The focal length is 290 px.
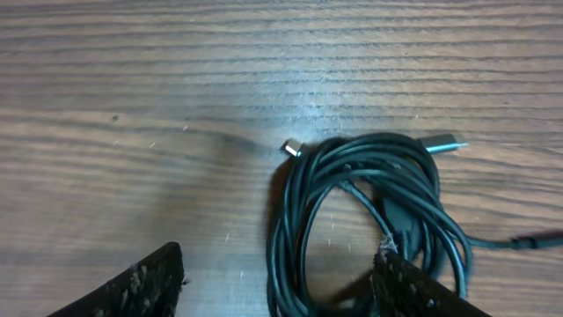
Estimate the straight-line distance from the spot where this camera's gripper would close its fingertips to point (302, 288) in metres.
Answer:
0.08

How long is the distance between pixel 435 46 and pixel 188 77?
0.15 metres

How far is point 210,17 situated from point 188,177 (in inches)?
3.50

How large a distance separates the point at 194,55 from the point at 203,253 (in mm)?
109

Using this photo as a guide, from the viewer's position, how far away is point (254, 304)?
0.536 ft

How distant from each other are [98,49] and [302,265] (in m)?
0.16

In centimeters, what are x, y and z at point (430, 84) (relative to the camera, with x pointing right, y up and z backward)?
(9.1, 4.5, -17.4)

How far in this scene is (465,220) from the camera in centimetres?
17.9

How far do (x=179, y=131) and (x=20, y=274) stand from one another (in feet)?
0.36

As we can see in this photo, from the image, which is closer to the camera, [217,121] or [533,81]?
[217,121]

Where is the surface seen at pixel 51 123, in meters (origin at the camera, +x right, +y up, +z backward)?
(-0.121, 0.018, -0.148)

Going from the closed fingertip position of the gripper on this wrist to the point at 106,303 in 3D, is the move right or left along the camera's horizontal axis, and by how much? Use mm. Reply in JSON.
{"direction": "left", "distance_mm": 35}

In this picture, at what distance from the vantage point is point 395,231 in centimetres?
16.7

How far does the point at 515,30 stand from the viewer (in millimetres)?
180

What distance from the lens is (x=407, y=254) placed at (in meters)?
0.17

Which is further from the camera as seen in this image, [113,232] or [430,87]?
[430,87]

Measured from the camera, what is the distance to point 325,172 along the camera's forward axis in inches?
6.25

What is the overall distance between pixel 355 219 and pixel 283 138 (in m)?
0.06

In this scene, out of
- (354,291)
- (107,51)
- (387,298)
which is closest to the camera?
(387,298)

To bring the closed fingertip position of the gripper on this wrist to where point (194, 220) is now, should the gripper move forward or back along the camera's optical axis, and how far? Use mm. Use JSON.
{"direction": "forward", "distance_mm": 63}

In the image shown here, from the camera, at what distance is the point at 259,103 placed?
0.16 m

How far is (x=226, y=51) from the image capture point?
15.8 centimetres

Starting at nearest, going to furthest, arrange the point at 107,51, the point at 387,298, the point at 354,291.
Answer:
1. the point at 387,298
2. the point at 107,51
3. the point at 354,291

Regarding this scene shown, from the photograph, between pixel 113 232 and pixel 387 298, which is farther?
pixel 113 232

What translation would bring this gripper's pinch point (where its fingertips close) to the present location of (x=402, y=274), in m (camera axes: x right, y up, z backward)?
(0.033, 0.003, 0.020)

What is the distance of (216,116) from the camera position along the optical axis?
15.8cm

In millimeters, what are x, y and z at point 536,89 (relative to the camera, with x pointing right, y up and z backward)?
(164, 45, -183)
